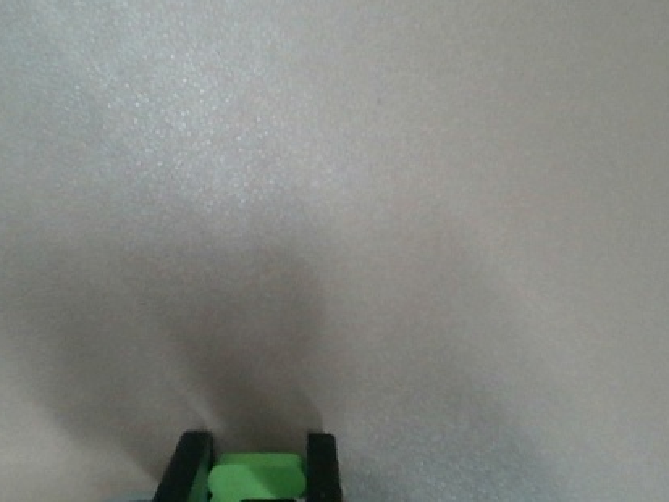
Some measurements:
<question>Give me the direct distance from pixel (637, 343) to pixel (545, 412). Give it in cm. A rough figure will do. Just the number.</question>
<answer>3</answer>
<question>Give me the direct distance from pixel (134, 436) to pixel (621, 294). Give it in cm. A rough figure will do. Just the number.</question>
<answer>13</answer>
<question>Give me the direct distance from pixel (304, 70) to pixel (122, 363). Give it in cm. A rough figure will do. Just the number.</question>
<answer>9</answer>
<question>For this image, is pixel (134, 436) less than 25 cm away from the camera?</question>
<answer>yes</answer>
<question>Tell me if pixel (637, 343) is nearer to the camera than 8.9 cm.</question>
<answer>no</answer>
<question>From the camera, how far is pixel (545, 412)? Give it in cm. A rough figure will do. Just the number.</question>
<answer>17</answer>
